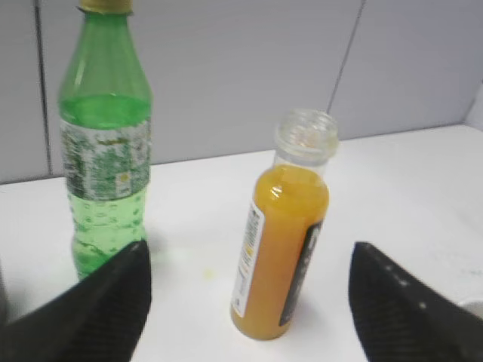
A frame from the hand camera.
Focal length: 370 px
Which way must you shift to be aligned with the juice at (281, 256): left or right?
Easy: right.
Estimate the camera's range to the juice.
Maybe 250 millimetres.
how far sideways is the green bottle from the tool tip
Something like 97 millimetres left.
Guess how far the green bottle is from the lens.
It's about 256 millimetres away.
